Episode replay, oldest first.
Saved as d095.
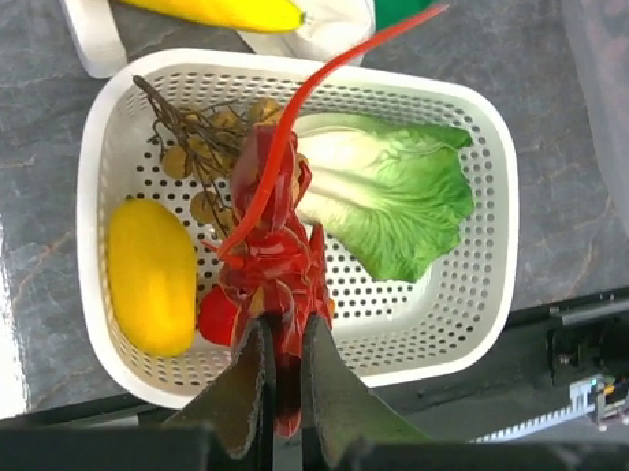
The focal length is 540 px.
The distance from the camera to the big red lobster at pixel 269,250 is 15.1 cm.
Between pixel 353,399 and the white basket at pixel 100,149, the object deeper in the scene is the white basket at pixel 100,149.
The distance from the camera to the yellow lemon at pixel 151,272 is 36.9 cm.
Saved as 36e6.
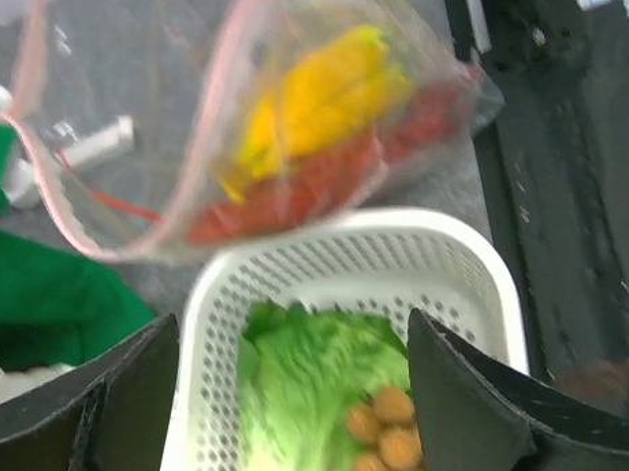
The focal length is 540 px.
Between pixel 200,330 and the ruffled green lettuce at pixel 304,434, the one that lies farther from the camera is pixel 200,330.
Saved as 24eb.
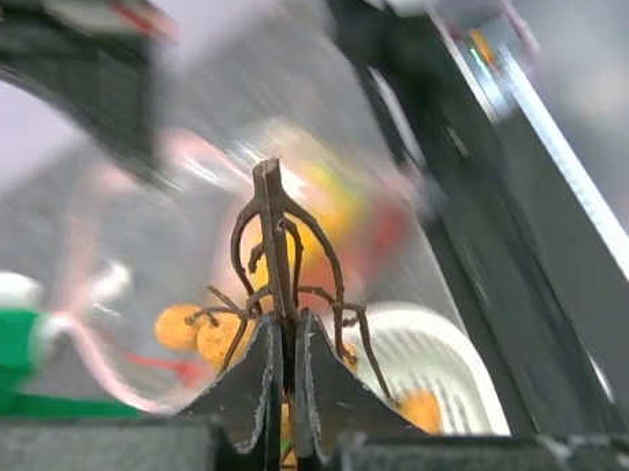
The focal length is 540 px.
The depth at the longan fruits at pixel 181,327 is 20.8 cm.
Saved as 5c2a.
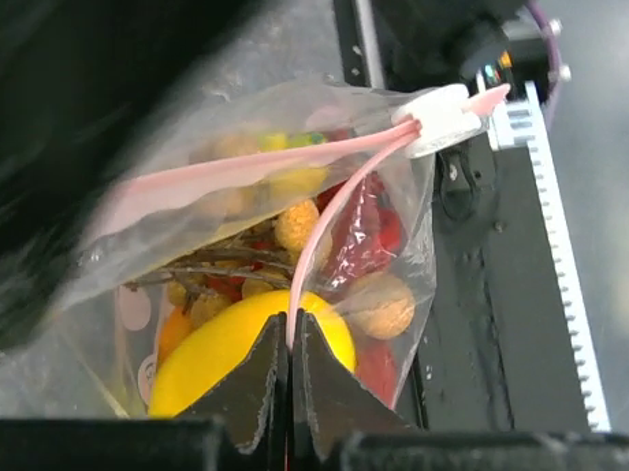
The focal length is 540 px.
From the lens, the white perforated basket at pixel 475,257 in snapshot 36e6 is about 33.6 cm away.
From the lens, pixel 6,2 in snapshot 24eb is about 24.0 cm away.
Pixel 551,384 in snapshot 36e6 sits 37.3 cm from the camera.
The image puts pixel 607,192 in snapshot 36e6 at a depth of 39.3 cm.
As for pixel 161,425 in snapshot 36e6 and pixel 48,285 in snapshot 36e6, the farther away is pixel 48,285 in snapshot 36e6.
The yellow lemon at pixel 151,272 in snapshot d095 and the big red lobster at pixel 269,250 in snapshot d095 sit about 24.1 cm from each other.
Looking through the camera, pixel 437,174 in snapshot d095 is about 41.8 cm away.
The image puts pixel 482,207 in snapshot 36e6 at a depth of 43.2 cm.
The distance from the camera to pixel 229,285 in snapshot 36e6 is 42.1 cm.
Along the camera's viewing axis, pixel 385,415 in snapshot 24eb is 7.9 cm out.
